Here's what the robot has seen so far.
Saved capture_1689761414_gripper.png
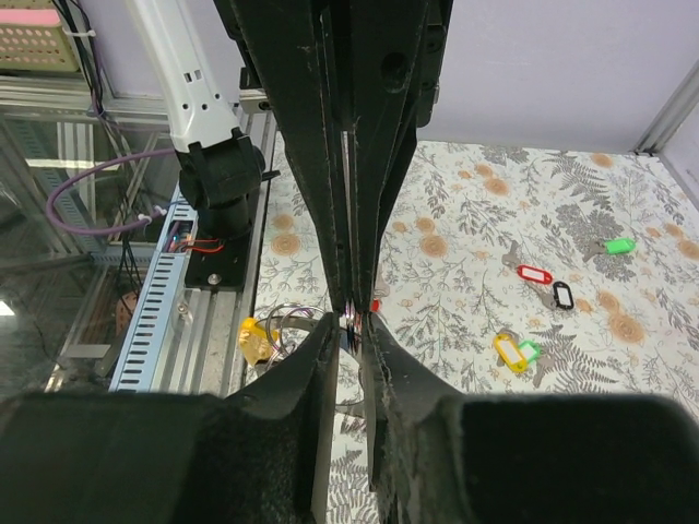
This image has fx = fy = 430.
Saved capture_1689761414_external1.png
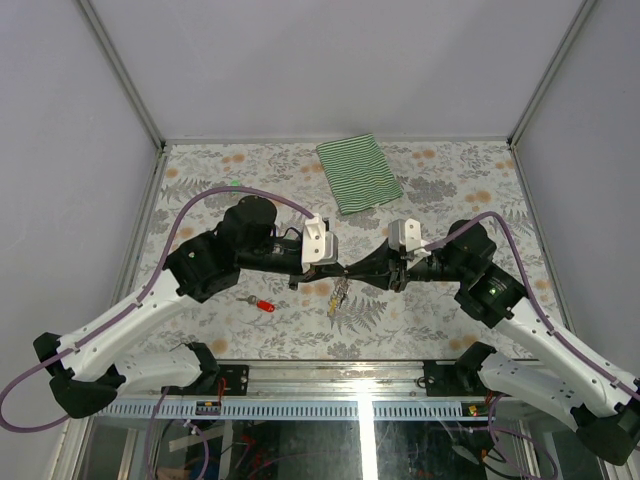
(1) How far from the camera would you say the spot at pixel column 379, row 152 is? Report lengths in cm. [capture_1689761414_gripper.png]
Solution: 12.4 cm
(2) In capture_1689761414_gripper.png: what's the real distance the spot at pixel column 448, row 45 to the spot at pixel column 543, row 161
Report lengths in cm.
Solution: 25.5 cm
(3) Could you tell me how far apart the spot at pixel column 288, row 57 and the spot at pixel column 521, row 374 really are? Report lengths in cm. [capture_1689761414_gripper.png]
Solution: 46.2 cm
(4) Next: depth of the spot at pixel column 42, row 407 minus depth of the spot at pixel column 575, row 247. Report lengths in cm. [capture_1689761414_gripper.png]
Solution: -58.4 cm
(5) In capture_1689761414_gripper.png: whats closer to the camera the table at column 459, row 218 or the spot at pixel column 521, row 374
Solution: the spot at pixel column 521, row 374
